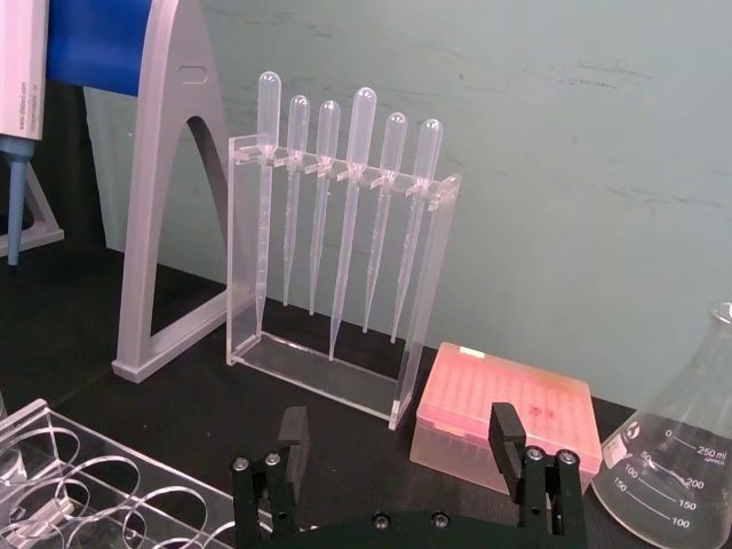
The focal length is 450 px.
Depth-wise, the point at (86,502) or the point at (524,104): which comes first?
the point at (86,502)
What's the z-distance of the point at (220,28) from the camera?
69.4 cm
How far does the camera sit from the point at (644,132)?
55.3 cm
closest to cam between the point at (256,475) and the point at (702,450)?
the point at (256,475)
